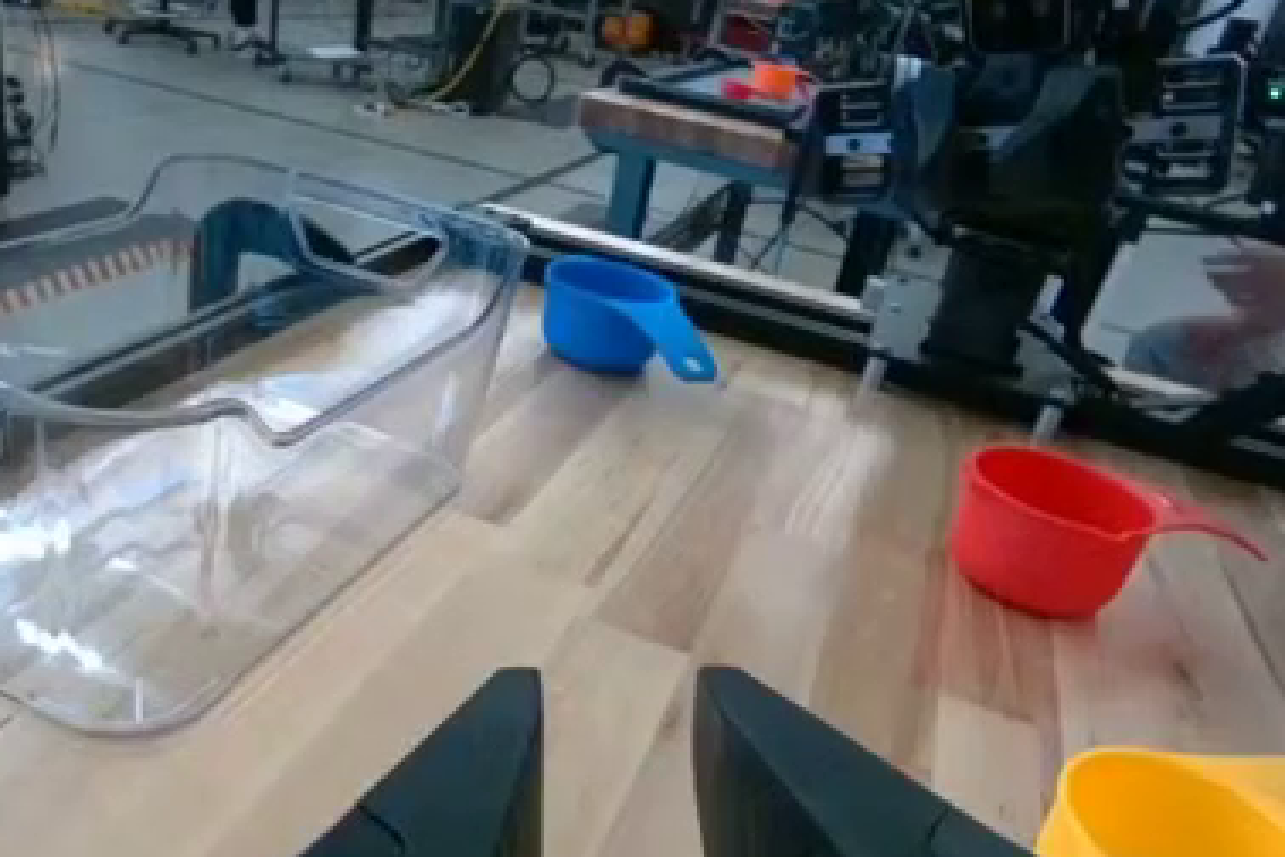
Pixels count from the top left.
Width across the blue cup at (617, 317), please.
[a] 50 millimetres [b] 83 millimetres
[b]

need distance the red measuring cup at (1055, 522) to the blue cup at (617, 317)
[a] 261 millimetres [b] 522 millimetres [c] 1046 millimetres
[a]

From the camera, how far is the blue cup at (617, 317)?
[a] 610 millimetres [b] 957 millimetres
[a]

